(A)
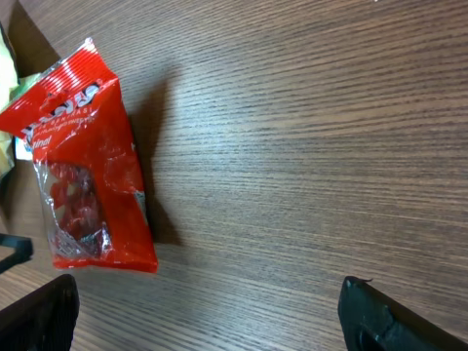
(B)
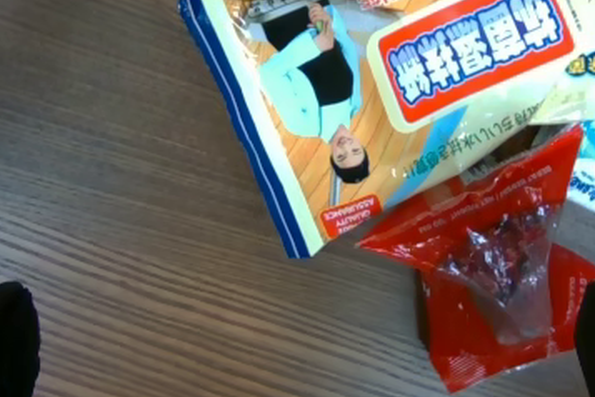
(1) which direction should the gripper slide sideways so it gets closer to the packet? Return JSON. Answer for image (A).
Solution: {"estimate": "left"}
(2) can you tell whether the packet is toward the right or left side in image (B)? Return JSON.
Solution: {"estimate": "right"}
